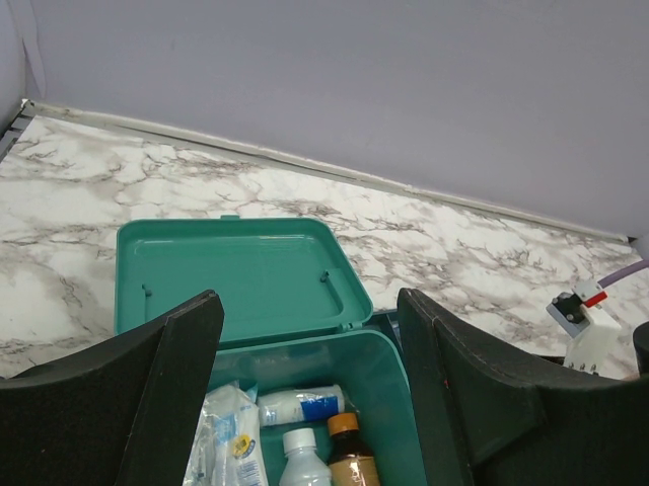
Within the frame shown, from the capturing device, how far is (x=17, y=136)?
0.512 metres

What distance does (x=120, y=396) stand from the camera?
76 mm

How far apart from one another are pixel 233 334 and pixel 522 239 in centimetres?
59.7

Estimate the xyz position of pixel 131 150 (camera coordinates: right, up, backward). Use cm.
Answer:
(-27.4, 13.6, -54.8)

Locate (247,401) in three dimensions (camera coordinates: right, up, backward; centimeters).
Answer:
(-6.5, -12.4, -32.1)

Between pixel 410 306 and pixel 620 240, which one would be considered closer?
pixel 410 306

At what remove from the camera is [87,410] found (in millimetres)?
66

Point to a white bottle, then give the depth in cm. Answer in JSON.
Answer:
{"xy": [304, 461], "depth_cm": 34.1}

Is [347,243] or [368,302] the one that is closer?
[368,302]

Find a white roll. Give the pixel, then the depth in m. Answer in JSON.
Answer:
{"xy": [299, 405], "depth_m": 0.376}

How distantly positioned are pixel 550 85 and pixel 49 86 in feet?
2.340

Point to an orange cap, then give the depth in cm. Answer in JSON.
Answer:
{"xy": [343, 423], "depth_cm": 37.4}

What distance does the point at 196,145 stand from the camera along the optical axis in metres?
0.598

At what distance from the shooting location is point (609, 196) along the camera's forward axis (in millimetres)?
759

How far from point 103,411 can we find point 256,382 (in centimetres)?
29.4

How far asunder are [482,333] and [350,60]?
1.699ft

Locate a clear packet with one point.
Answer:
(231, 435)

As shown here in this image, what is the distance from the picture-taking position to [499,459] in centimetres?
6.6

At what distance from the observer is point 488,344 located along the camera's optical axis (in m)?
0.091

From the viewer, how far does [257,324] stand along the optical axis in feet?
1.100
